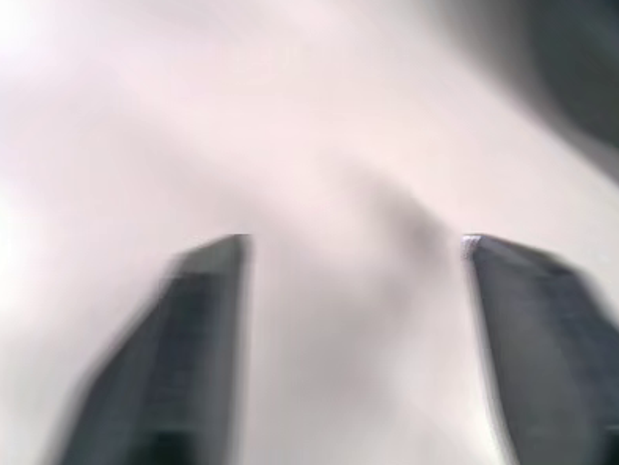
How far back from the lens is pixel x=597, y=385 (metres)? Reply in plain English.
0.067 meters from the camera.
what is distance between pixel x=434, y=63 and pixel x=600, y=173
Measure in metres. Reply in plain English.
Roughly 0.042 meters in a straight line.
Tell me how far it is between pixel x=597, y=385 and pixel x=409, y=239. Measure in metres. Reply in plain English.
Somewhere around 0.055 meters.
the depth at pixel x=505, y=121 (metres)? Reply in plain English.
Its depth is about 0.131 meters.
